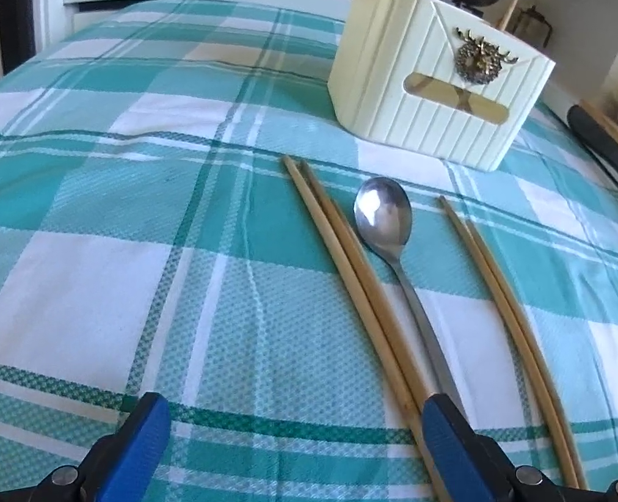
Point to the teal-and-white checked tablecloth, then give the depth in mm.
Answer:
[53, 261], 147 mm

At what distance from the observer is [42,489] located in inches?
2.11

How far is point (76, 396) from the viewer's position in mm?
110

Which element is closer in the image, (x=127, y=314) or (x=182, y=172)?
(x=127, y=314)

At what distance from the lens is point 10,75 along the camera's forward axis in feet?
0.936

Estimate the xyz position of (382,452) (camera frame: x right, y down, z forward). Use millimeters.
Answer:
(28, 74, 125)

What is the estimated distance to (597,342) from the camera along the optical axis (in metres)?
0.200

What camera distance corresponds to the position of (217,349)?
140 millimetres

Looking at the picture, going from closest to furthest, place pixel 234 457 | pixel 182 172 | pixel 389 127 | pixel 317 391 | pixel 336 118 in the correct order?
pixel 234 457 < pixel 317 391 < pixel 182 172 < pixel 389 127 < pixel 336 118

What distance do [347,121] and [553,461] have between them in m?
0.268

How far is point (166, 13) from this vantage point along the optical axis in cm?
49.4

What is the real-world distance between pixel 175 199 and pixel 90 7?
71.0 centimetres

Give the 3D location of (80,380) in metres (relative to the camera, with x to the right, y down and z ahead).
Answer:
(-0.085, 0.046, 0.115)

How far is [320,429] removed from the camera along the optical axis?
127 mm

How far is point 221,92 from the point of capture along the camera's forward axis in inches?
11.64

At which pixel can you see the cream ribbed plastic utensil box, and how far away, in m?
(436,76), 0.247 m

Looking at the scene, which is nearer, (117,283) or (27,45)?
(117,283)

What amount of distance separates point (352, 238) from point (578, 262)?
214mm

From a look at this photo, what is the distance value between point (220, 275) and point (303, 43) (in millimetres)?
421
